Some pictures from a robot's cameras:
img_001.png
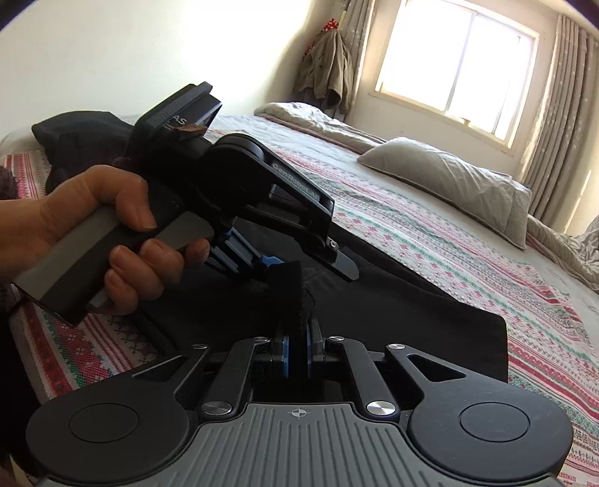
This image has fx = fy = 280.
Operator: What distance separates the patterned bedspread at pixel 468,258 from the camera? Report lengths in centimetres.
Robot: It's 45 centimeters away.
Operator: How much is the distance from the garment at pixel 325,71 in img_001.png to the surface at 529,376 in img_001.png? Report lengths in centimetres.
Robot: ~239 centimeters
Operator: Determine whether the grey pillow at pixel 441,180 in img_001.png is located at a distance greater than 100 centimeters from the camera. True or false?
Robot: False
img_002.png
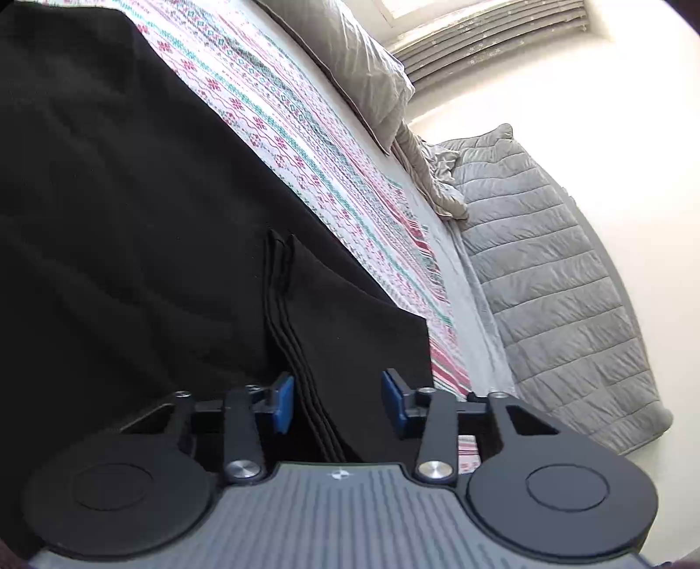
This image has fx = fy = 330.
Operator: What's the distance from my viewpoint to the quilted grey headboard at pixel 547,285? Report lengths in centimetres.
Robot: The quilted grey headboard at pixel 547,285 sits about 103 centimeters away.
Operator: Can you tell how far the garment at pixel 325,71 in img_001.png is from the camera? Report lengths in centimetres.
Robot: The depth is 192 centimeters.
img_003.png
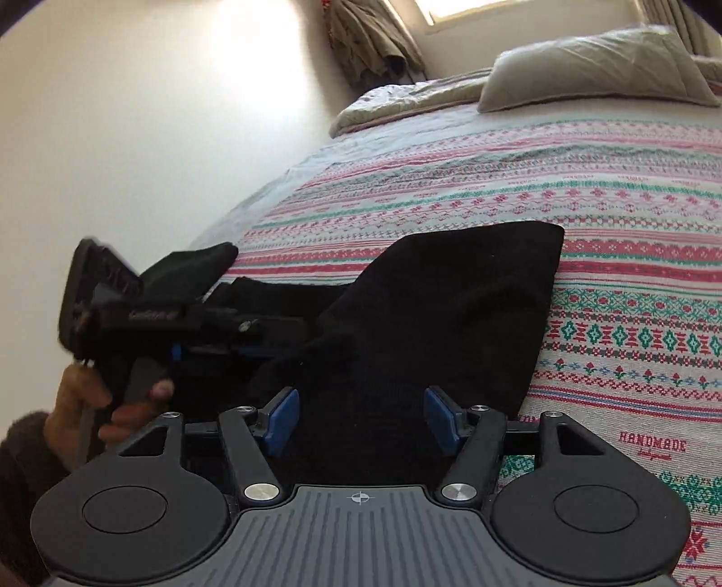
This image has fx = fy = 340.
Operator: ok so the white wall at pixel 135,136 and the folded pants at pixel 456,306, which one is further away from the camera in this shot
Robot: The white wall is deeper.
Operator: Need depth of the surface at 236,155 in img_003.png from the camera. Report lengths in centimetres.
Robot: Somewhere near 149 centimeters.
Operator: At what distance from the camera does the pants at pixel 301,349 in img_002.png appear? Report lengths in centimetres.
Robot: It's about 17 centimeters away.
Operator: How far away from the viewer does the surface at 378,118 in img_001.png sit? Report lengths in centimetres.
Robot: About 218 centimeters from the camera.
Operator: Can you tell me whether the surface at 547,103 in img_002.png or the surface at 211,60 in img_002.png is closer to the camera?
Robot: Closer: the surface at 211,60 in img_002.png
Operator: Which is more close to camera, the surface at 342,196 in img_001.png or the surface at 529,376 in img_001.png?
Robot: I'd say the surface at 529,376 in img_001.png.
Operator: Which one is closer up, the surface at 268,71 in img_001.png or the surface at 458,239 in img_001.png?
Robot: The surface at 458,239 in img_001.png is closer.
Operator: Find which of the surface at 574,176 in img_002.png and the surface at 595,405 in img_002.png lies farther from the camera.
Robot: The farther one is the surface at 574,176 in img_002.png.
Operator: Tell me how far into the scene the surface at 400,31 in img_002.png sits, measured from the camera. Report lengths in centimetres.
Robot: Roughly 166 centimeters from the viewpoint.
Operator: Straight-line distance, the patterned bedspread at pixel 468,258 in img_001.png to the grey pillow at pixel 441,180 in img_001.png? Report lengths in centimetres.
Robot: Looks like 43 centimeters.
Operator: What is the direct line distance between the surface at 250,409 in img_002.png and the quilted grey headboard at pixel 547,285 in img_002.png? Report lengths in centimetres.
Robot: Approximately 122 centimeters.
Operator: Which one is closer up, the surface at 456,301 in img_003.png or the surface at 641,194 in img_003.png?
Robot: The closer one is the surface at 456,301 in img_003.png.
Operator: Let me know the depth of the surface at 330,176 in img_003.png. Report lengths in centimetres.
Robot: Somewhere near 70 centimeters.
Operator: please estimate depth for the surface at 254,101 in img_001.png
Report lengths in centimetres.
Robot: The depth is 193 centimeters.
